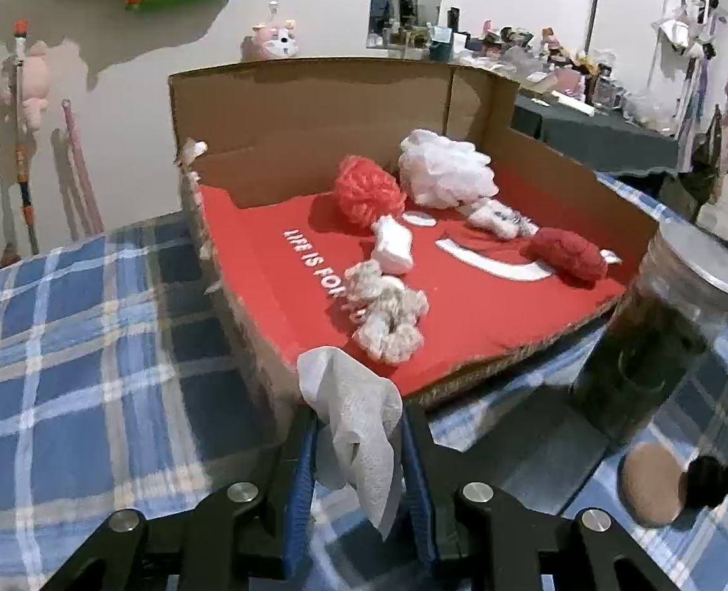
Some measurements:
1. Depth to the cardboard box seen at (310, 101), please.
0.320 metres.
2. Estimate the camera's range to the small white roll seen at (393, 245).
0.282 metres.
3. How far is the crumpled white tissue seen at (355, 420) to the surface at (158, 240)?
0.287 metres.
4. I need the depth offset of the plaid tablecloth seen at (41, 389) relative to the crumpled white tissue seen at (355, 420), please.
0.083 metres.
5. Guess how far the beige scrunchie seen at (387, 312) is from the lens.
0.228 metres.
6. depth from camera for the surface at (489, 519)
0.065 metres.
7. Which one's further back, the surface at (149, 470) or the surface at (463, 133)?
The surface at (463, 133).
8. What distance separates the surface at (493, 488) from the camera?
0.075 metres.
